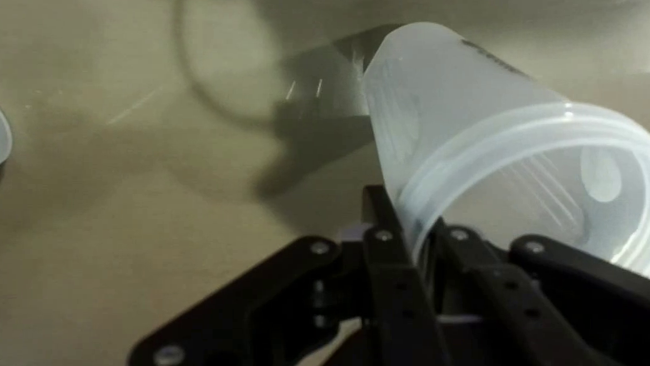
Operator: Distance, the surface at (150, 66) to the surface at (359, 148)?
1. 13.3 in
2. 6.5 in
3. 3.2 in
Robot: 2.
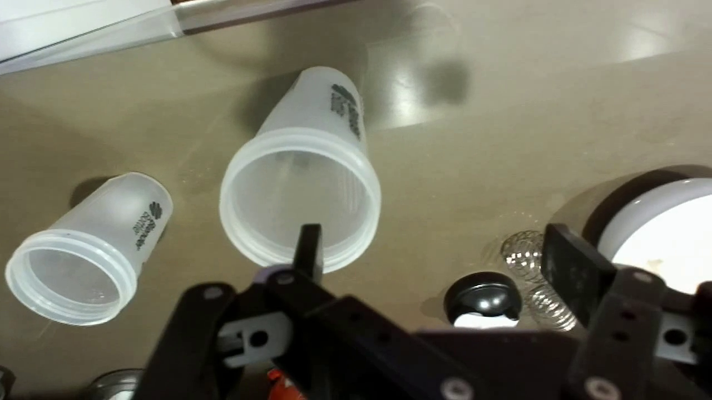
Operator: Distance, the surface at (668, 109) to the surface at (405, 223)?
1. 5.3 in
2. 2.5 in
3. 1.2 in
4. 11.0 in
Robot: 4.
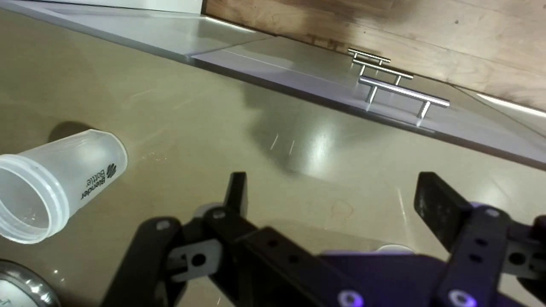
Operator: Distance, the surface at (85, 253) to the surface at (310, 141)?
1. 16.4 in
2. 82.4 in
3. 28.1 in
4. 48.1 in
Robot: 1.
